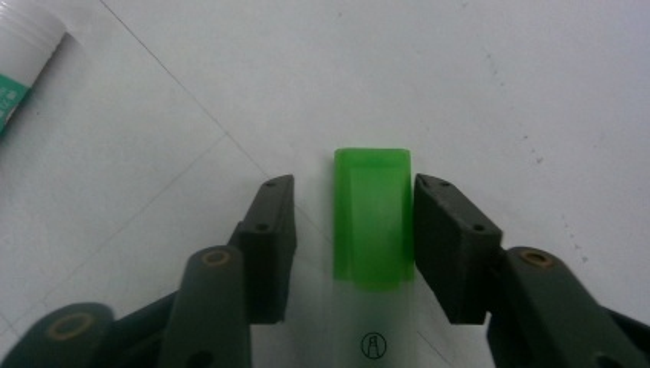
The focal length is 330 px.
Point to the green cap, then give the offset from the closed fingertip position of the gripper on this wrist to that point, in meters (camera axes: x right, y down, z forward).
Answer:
(373, 220), offset (0.005, 0.004, -0.015)

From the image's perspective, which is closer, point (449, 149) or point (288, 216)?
point (288, 216)

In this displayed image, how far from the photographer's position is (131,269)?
110 mm

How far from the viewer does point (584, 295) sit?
5.7cm

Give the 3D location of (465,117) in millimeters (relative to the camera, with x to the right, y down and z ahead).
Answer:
(50, -23, 118)

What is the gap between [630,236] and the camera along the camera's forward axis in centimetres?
11.2

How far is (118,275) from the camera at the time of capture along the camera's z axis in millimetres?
110

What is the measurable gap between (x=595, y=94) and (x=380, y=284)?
0.344 ft

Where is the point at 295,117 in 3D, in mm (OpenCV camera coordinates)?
(-10, -23, 118)

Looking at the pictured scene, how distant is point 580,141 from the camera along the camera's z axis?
0.117 meters

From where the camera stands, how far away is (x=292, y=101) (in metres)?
0.118

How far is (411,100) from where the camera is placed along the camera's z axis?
0.119m

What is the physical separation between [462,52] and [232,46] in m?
0.084

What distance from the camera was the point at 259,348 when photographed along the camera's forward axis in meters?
0.106

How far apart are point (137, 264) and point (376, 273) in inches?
3.10

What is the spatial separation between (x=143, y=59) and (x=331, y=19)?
0.232ft

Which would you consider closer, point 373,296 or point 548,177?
point 373,296
